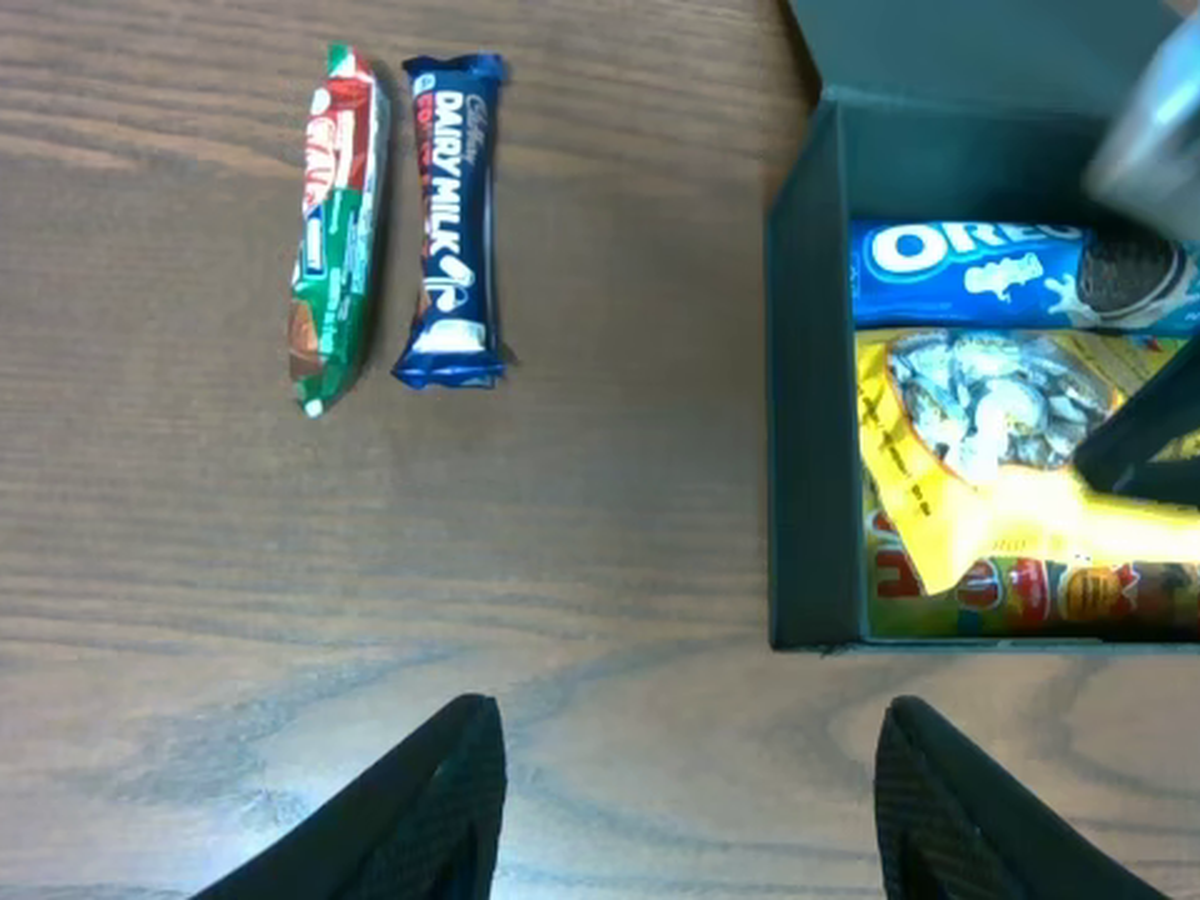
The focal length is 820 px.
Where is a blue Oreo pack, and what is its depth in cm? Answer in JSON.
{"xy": [941, 273], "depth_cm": 30.2}
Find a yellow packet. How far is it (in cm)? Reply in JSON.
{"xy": [981, 401], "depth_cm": 28.0}
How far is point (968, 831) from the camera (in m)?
0.066
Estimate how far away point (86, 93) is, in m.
0.310
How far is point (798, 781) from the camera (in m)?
0.293
